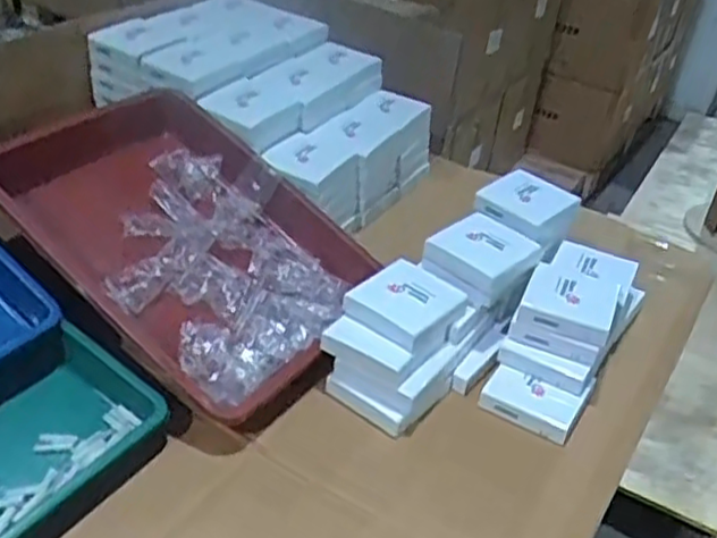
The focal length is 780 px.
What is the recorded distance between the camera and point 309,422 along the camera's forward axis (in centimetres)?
70.2

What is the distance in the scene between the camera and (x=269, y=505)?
2.041ft

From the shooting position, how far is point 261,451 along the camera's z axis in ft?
2.203

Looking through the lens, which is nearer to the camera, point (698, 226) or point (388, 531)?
point (388, 531)

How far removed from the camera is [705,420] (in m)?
1.665

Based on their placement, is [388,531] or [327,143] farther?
[327,143]

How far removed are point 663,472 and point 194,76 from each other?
118.3 centimetres

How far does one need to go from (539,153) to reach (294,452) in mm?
1837

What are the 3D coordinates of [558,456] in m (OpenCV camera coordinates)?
(0.185, 0.173, 0.716)

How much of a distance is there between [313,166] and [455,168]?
0.936 ft

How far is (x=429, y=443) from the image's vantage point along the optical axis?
27.42 inches

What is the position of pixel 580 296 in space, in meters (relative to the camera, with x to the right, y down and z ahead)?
(0.213, 0.027, 0.746)

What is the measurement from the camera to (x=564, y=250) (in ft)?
2.720

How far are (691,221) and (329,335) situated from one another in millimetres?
1987

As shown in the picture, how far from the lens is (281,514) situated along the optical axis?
0.615 m

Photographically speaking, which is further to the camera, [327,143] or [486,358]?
[327,143]

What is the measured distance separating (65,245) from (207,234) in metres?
0.138

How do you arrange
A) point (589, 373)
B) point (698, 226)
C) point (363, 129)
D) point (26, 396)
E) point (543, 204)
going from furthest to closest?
1. point (698, 226)
2. point (363, 129)
3. point (543, 204)
4. point (589, 373)
5. point (26, 396)

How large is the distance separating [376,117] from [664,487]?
98.1 cm

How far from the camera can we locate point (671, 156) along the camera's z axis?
2587 mm

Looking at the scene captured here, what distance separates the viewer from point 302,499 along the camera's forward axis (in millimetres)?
631

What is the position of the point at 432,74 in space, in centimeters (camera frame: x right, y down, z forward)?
(11.1, -29.0, 116.1)

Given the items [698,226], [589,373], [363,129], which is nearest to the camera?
[589,373]
